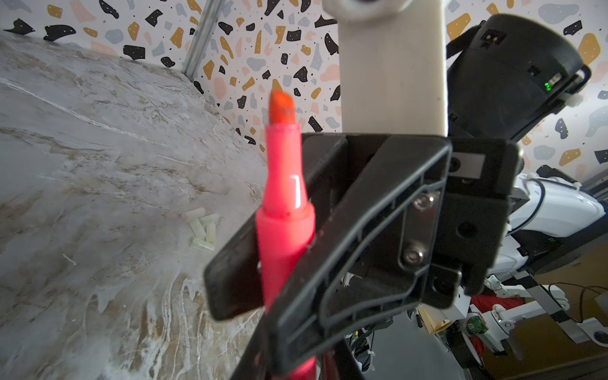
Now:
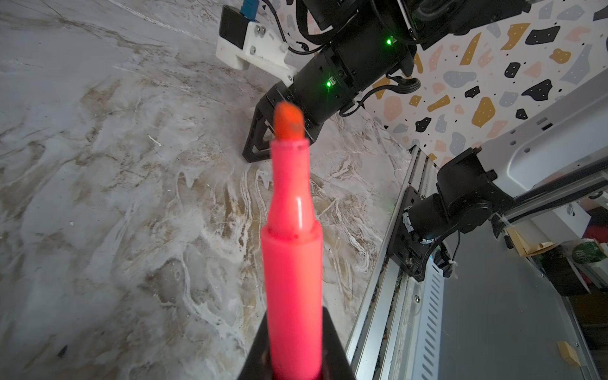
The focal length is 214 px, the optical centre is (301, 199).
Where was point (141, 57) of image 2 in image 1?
[75, 163]
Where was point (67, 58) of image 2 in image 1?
out of view
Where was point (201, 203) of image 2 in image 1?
[112, 330]
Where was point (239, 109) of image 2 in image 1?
[175, 212]
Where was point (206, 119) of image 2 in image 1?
[136, 227]
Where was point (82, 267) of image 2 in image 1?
out of view
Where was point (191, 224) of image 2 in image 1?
[94, 360]
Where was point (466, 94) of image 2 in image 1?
hidden
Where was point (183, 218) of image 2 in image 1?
[85, 354]
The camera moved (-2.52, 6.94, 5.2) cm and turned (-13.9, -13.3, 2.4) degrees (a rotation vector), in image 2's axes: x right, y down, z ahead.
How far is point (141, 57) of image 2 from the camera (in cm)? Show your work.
Match in image 1: (75, 163)
Lens distortion: small, but non-square pixels can throw off triangulation
Estimated depth ≈ 30.0 cm
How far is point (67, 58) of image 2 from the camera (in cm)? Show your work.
Match in image 1: out of view, so can't triangulate
Estimated depth ≈ 24.7 cm
